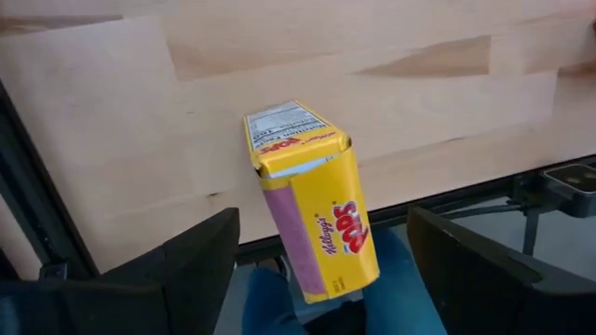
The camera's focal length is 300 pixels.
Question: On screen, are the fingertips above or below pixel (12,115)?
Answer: below

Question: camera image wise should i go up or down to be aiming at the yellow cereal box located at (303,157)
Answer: up

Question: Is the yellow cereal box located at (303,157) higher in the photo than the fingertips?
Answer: yes

